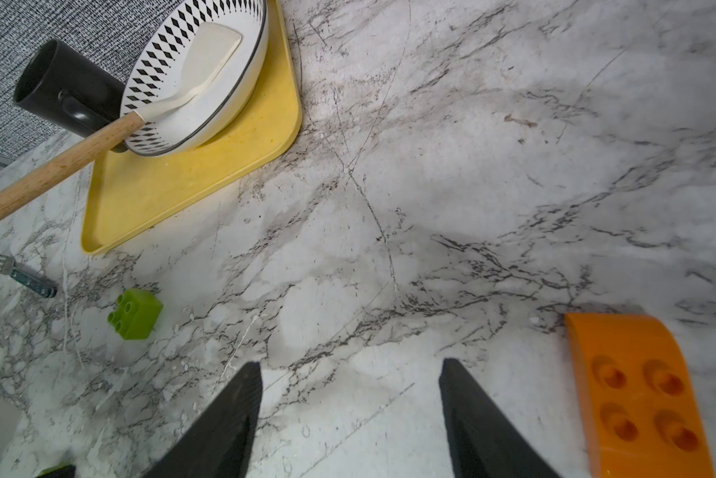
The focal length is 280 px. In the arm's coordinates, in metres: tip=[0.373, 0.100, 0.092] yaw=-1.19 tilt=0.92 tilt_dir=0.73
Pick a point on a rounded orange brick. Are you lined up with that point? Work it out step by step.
Rounded orange brick: pixel (639, 394)
Spot straight below the gripper: (406, 364)
Error right in the picture ≈ 0.096 m
Error up in the picture ≈ -0.006 m
Picture right, in the arm's axes = (cos(yaw), sin(yaw)) = (cos(-1.19), sin(-1.19)) = (0.372, -0.928)
Picture up, in the arm's axes = (-sin(yaw), cos(yaw)) = (0.928, 0.372)
Move = error right * picture right + error up * picture up = 0.096 * (0.372, -0.928) + (-0.006) * (0.928, 0.372) = (0.030, -0.091) m
Goal = tip + move = (0.373, 0.100) + (0.030, -0.091) = (0.403, 0.009) m
Distance to move = sqrt(0.030^2 + (-0.091)^2) = 0.096 m
Lined up (within 0.02 m)? 0.096 >= 0.02, so no
